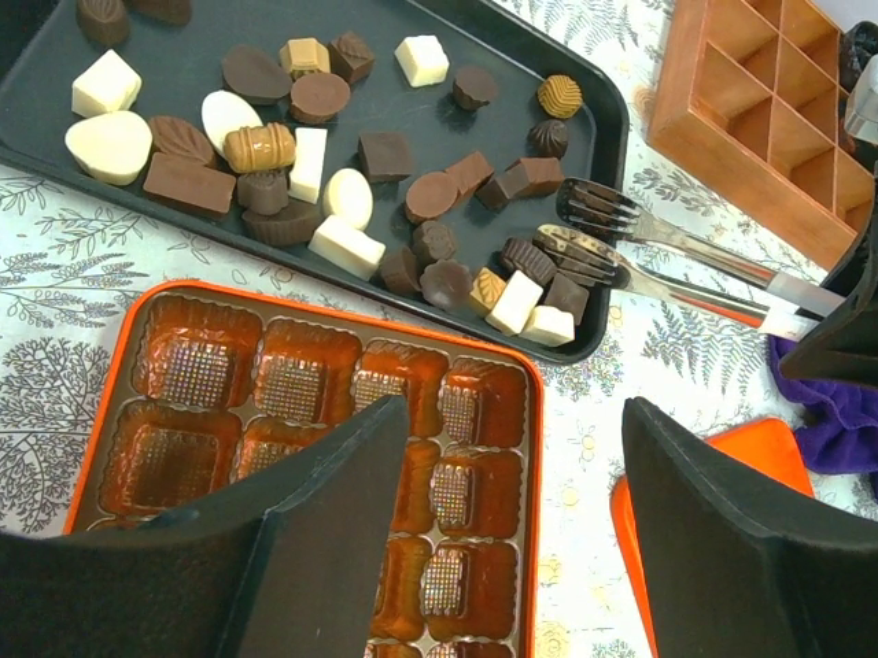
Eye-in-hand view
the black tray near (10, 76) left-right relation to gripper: Left
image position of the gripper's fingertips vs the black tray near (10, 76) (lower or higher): Lower
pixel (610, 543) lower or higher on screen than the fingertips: Lower
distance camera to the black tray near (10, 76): 26.7 cm
